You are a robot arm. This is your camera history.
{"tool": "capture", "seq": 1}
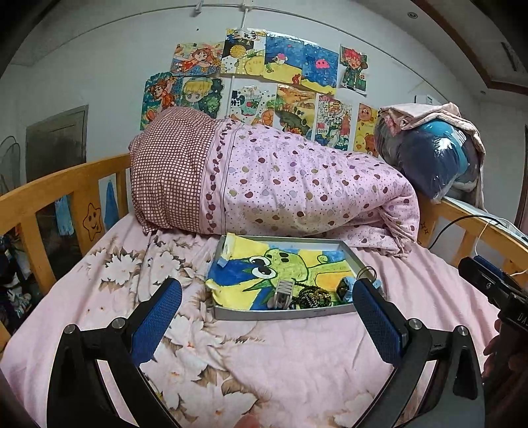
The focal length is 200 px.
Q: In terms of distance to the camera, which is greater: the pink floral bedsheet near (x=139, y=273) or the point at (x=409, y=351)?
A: the pink floral bedsheet near (x=139, y=273)
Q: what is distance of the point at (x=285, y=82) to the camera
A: 100.5 cm
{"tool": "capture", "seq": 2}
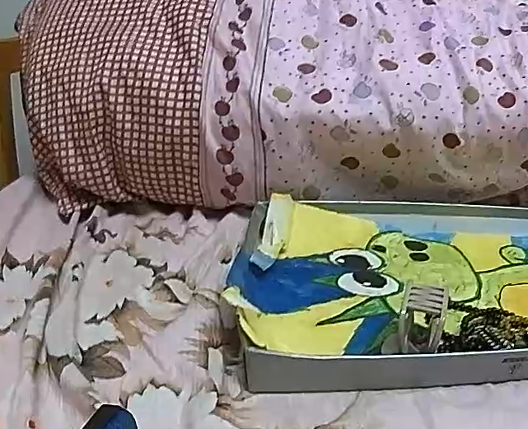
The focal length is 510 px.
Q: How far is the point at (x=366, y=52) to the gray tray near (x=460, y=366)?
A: 34.1 cm
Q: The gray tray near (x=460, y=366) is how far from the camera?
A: 29.8 cm
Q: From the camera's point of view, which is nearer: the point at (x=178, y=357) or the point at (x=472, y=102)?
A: the point at (x=178, y=357)
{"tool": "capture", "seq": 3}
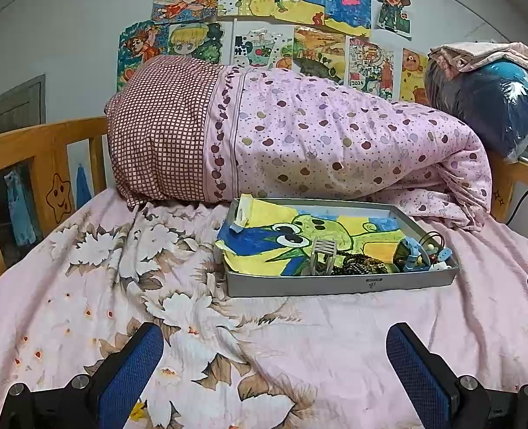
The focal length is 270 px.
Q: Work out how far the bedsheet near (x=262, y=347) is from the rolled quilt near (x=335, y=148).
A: 37.8 cm
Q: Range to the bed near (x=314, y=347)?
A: 22.9 cm
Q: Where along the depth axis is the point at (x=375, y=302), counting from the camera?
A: 29.2 cm
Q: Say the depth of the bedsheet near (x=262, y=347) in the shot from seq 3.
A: 22.8 cm
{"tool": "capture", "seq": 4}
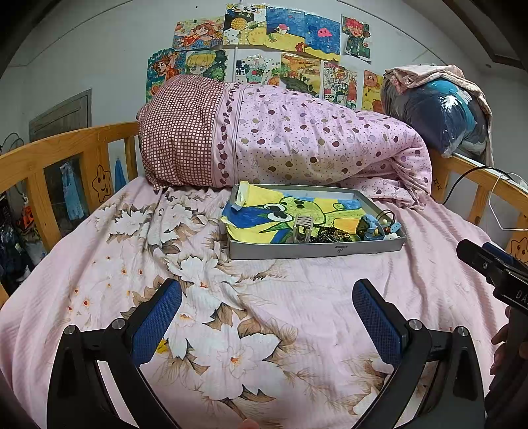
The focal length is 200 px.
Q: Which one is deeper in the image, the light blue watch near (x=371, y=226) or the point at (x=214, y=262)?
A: the light blue watch near (x=371, y=226)
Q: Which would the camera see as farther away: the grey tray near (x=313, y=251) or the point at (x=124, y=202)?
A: the point at (x=124, y=202)
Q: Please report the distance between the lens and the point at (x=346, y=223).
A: 43.5 cm
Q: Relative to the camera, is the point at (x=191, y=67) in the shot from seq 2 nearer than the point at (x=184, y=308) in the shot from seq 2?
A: no
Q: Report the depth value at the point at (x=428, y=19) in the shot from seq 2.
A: 52.2 cm
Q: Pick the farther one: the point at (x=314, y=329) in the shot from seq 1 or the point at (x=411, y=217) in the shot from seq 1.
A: the point at (x=411, y=217) in the shot from seq 1
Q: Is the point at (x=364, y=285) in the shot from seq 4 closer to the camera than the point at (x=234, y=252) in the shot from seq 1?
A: yes
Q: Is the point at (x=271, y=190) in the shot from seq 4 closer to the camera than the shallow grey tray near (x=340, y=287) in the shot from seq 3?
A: no
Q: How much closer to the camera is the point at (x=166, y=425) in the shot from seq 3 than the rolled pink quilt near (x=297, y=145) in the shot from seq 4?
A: 31.9 cm
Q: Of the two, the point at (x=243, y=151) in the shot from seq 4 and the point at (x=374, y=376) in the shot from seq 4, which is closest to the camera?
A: the point at (x=374, y=376) in the shot from seq 4
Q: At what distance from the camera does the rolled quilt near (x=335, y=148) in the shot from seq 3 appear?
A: 47.7 cm
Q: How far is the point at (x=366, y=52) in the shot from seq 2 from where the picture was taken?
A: 50.6 cm
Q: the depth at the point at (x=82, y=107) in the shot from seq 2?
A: 51.7 cm
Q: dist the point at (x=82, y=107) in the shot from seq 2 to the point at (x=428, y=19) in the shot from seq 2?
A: 39.2 cm
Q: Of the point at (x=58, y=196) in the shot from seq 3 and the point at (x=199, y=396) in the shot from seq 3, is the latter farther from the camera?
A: no
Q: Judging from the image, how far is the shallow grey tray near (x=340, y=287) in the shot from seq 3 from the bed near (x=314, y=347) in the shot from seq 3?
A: 9.7 cm
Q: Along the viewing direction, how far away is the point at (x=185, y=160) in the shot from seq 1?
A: 49.4 cm
